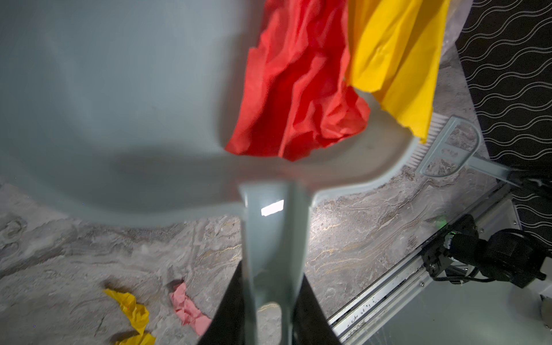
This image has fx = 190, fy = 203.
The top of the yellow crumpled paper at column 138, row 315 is 2.1 cm above the table.
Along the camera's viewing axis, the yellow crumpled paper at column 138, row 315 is 29.3 cm out.
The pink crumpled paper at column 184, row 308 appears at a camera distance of 32.2 cm.
